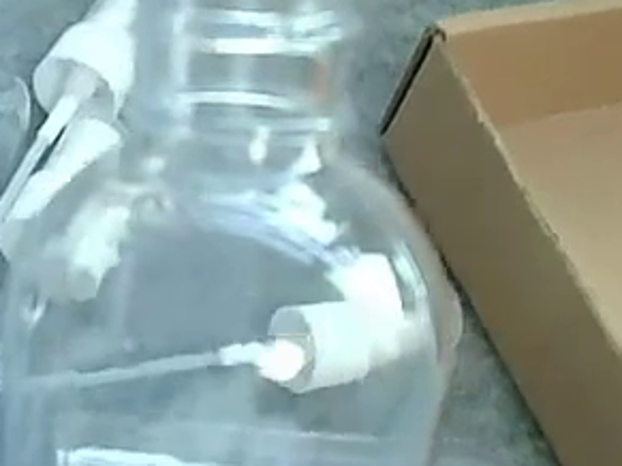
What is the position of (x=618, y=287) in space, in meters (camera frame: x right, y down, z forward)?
(0.081, 0.015, 0.268)

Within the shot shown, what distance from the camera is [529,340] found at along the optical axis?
229 millimetres

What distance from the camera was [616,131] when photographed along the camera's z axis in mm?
304

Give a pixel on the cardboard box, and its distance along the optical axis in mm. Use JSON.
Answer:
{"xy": [539, 360], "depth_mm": 227}

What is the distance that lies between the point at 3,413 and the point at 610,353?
129mm

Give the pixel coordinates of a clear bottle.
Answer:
(214, 315)

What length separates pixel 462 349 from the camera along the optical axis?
23.9cm

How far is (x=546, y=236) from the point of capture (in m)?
0.22

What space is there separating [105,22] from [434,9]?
112 millimetres

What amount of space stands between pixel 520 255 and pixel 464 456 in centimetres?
4.8

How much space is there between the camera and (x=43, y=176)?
0.752 feet

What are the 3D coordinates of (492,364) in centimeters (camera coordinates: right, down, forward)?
(4.4, 3.3, 24.2)

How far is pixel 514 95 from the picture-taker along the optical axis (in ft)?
0.92

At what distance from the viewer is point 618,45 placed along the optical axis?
0.28m

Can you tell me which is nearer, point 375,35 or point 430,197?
point 430,197

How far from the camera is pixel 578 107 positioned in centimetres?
30.2

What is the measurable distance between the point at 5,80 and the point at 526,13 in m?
0.14
